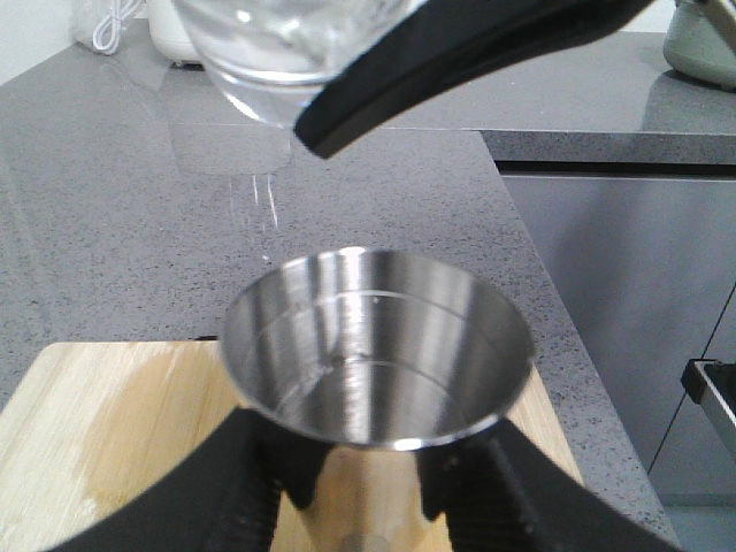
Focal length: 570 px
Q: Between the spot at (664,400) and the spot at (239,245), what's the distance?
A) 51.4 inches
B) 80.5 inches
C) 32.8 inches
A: C)
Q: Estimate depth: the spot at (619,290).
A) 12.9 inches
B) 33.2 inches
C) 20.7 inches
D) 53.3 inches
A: B)
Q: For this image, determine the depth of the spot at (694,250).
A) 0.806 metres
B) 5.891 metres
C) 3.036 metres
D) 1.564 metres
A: A)
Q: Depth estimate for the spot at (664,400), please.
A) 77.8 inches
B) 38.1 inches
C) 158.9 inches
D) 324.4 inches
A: B)
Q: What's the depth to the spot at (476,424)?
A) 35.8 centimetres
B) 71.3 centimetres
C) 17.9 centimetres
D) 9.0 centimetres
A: D)
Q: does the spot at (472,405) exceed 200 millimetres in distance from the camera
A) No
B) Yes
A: A)
